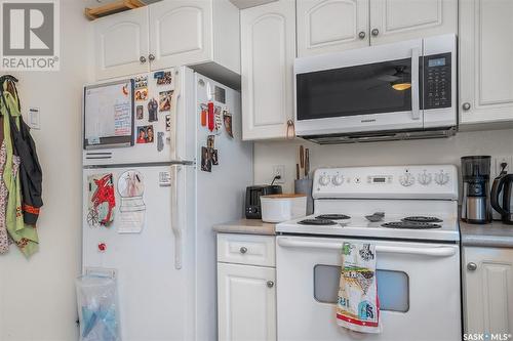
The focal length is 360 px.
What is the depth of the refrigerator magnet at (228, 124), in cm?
225.6
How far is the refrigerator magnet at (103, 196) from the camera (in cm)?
205.7
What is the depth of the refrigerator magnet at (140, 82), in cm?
200.6
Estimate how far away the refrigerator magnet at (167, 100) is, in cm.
192.3
